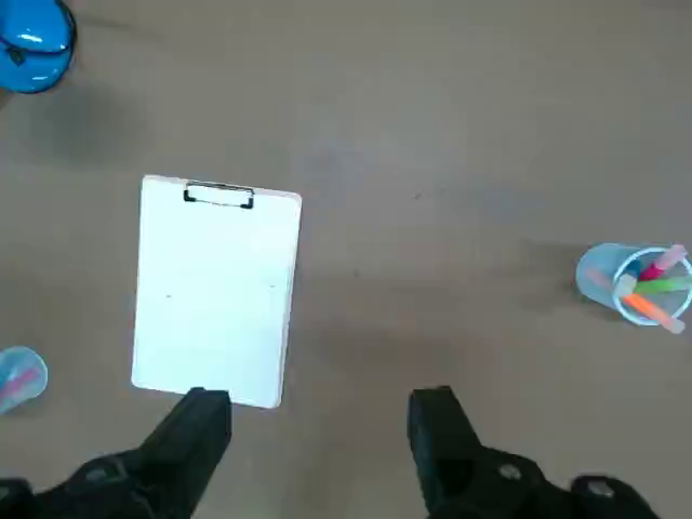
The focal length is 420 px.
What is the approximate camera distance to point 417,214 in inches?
22.09

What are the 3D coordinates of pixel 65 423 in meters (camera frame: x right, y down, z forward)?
(-0.434, 0.244, 0.633)

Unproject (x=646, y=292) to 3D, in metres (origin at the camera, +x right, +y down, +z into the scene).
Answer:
(0.352, 0.034, 0.491)

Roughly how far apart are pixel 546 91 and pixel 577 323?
12.32 inches

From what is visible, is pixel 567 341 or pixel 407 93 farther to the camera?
pixel 567 341

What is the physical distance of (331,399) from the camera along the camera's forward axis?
60.6 centimetres

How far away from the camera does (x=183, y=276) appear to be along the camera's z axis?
587 millimetres

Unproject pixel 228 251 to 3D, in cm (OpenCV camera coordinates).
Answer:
(-16.7, -1.7, 57.8)

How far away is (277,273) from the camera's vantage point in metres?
0.579

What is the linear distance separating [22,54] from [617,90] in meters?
0.764

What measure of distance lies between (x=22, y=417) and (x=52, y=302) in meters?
0.195

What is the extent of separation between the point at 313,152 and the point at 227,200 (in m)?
0.133

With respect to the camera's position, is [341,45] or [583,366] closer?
[341,45]

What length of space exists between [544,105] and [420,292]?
290mm

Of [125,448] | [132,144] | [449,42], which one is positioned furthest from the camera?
[125,448]

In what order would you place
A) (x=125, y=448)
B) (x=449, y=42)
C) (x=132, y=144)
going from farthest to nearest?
1. (x=125, y=448)
2. (x=132, y=144)
3. (x=449, y=42)

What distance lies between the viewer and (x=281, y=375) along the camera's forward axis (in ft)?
1.979

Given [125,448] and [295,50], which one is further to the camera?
[125,448]

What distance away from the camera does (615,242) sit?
55.4 centimetres

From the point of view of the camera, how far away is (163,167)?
56.8cm

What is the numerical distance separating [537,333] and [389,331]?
205 millimetres

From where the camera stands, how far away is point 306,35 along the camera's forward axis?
1.754ft

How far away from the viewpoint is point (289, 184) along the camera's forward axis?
22.18 inches
